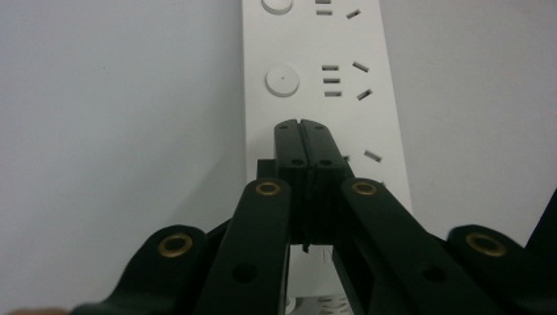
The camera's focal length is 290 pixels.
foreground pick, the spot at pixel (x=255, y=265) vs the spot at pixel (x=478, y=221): The spot at pixel (x=255, y=265).
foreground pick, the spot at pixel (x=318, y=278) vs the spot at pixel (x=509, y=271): The spot at pixel (x=509, y=271).
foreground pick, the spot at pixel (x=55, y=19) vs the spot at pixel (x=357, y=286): The spot at pixel (x=357, y=286).
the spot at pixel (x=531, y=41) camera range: 181 mm.
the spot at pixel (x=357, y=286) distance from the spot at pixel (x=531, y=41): 209 mm.
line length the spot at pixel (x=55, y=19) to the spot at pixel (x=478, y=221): 255 mm.
